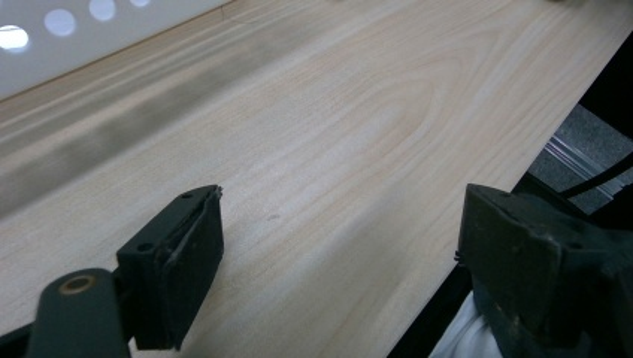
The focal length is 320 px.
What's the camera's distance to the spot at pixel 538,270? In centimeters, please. 6.3 cm
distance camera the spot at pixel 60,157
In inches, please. 4.3 in
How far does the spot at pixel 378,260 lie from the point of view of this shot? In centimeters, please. 11.3 cm
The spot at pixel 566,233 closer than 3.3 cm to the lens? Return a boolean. false
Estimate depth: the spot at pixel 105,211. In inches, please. 4.0 in
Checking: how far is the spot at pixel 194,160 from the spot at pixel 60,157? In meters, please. 0.043 m
